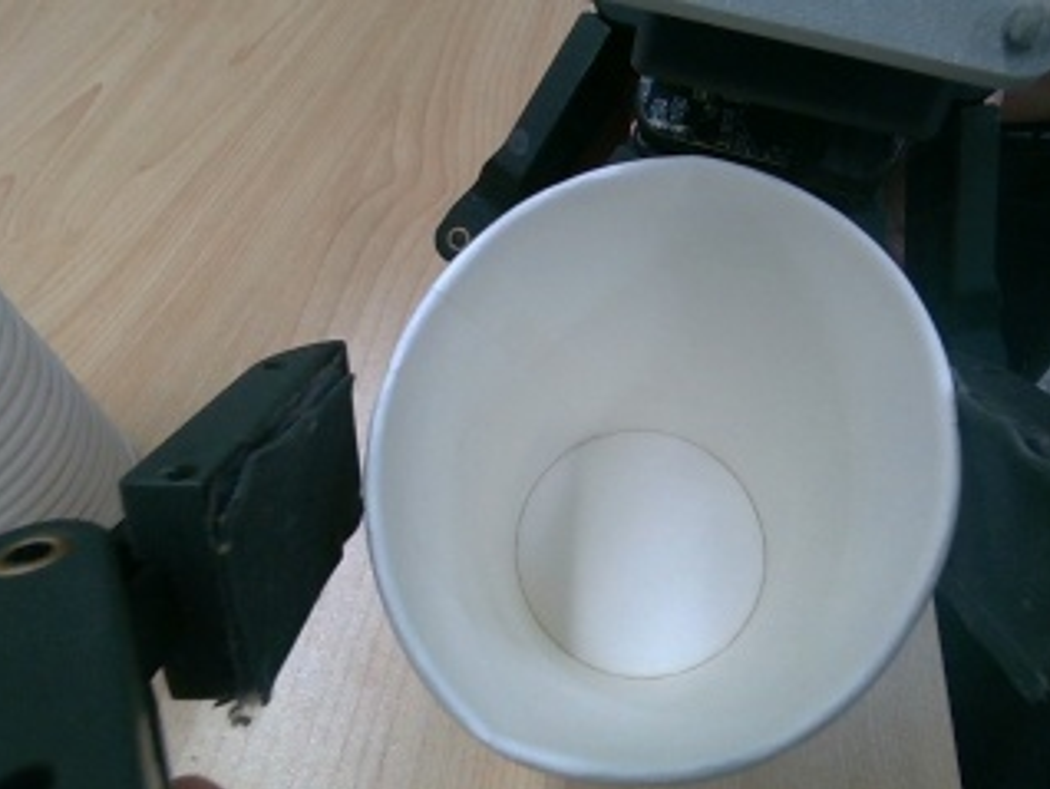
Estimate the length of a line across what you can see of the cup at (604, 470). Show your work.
Actual span ~ 6.7 cm
Opposite edges: (368, 470), (955, 470)
Span in the image = 955 - 368 = 587 px
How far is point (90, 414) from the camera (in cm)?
20.1
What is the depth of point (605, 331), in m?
0.103
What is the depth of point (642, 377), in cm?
11.0
